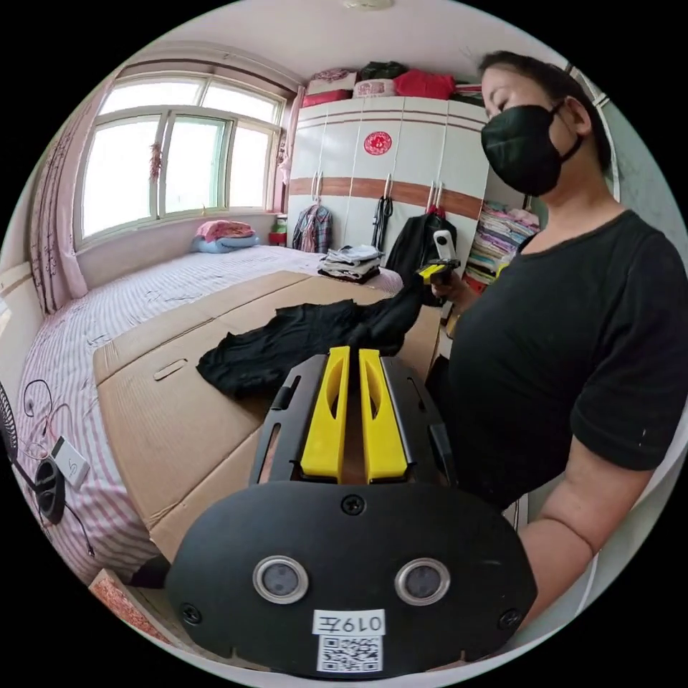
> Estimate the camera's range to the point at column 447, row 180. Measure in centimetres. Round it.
Maybe 151 centimetres.
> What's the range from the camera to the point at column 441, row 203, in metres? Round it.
Its depth is about 1.67 metres.
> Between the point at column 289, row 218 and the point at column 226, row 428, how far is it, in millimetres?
They're about 3127 millimetres apart.
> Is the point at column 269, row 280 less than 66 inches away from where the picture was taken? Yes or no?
Yes.
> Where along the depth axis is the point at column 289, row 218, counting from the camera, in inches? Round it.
101 inches or so.
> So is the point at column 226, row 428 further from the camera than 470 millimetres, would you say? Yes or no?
No.
